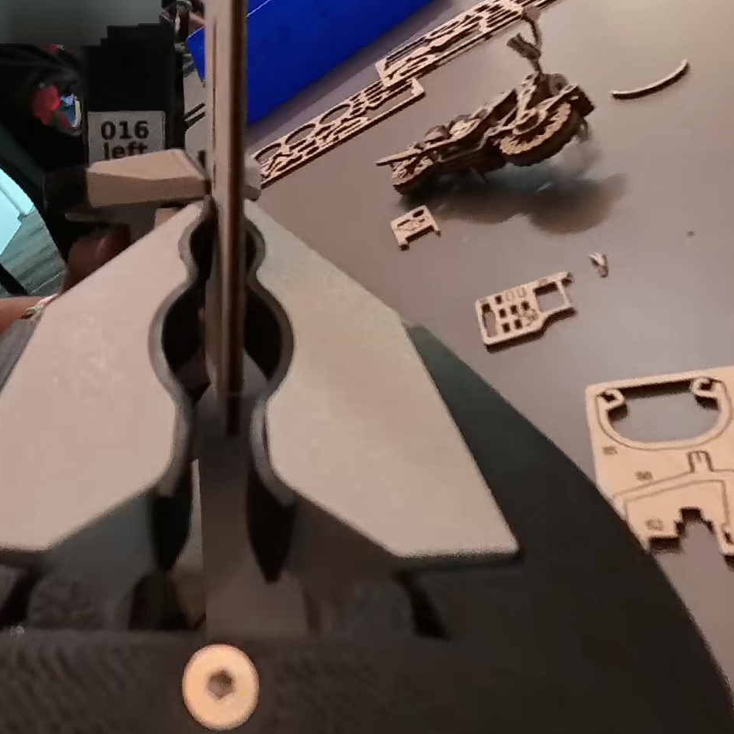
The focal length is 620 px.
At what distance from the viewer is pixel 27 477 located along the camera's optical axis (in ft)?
0.221

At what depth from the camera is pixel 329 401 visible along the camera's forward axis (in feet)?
0.275

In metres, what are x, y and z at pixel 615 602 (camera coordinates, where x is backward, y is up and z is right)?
(-0.072, -0.021, 0.022)

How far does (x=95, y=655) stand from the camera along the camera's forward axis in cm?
5.3

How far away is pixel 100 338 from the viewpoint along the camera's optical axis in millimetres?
85

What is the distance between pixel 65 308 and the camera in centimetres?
8.8

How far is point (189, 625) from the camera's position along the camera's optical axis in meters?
0.239

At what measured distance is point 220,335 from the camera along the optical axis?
0.373ft

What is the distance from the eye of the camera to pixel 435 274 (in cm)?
31.5

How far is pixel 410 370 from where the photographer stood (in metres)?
0.091
